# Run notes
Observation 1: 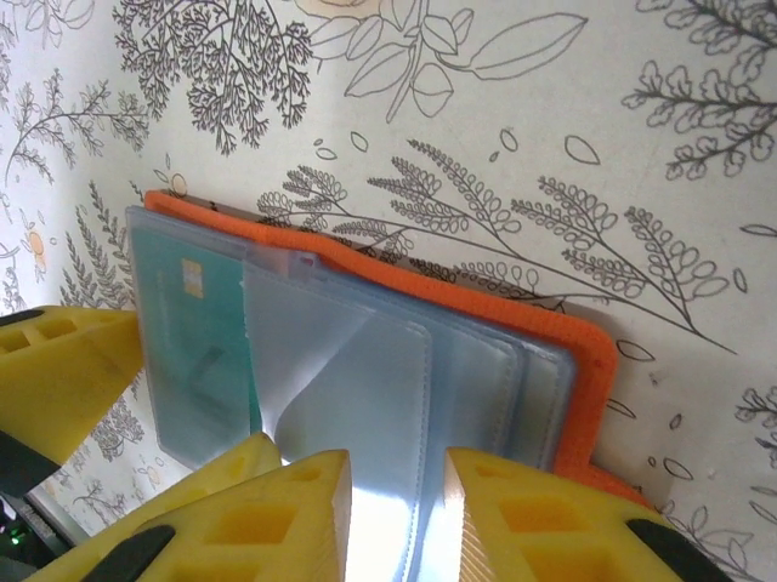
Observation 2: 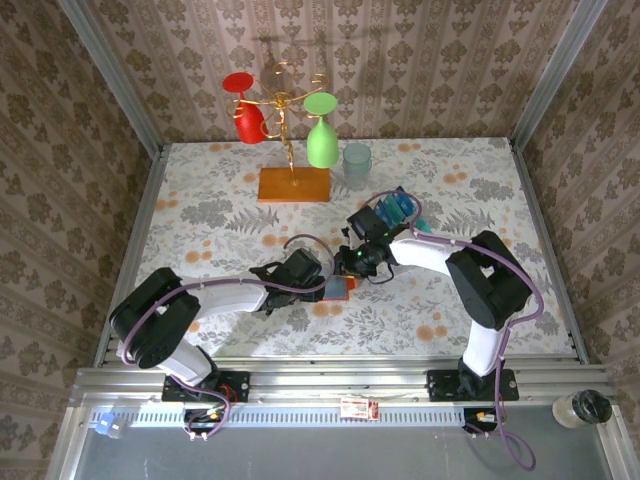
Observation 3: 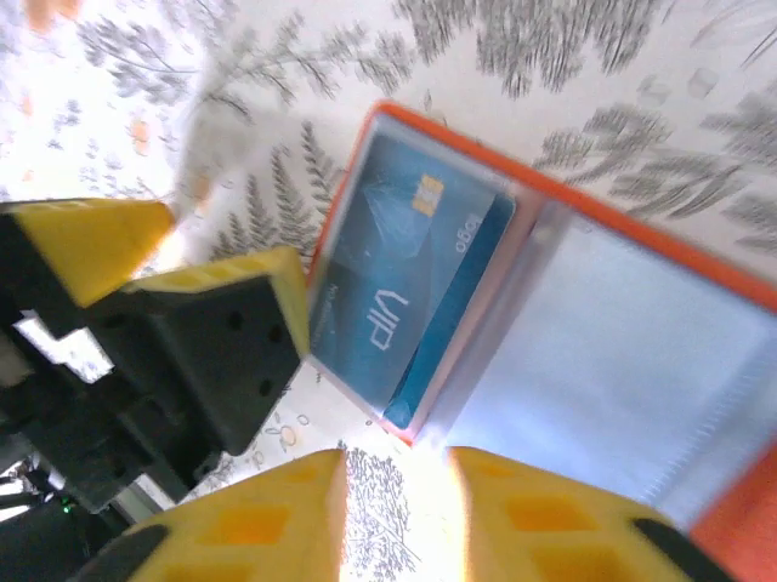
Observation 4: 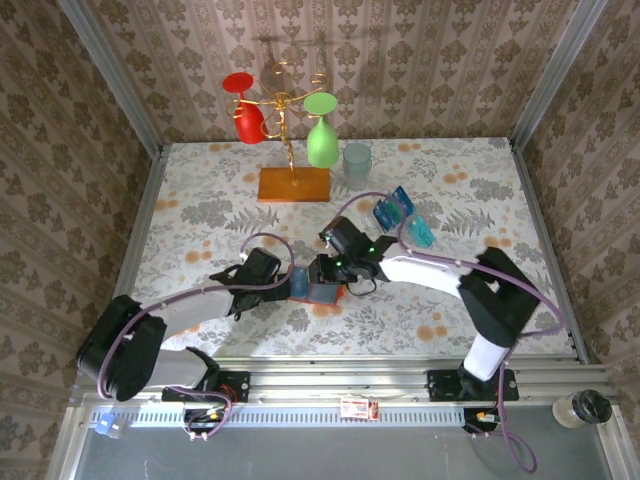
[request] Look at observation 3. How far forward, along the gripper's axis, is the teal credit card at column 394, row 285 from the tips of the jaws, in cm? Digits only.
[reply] 7.2
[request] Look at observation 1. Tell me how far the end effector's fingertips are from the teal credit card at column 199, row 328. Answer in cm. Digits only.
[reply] 7.9
